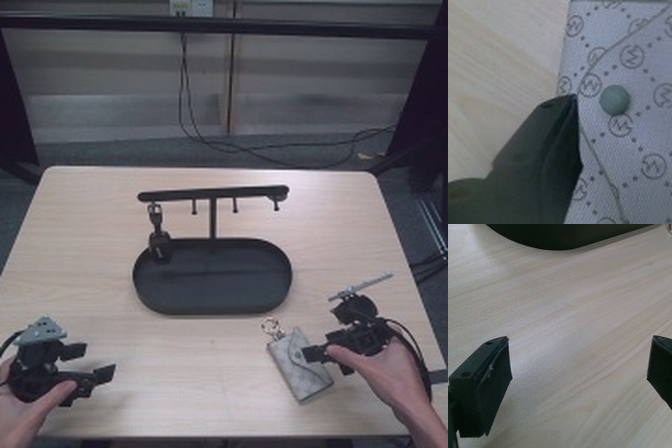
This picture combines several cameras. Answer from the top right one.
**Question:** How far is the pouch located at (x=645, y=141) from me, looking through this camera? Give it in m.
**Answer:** 0.122 m

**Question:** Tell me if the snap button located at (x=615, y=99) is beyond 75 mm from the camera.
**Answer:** yes

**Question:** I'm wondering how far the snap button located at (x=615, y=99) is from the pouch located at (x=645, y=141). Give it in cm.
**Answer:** 1.8 cm

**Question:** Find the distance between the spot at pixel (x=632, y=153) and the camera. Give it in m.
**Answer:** 0.123 m

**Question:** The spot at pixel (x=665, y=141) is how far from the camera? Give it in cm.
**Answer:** 12.0 cm

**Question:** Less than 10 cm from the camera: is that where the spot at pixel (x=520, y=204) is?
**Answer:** yes

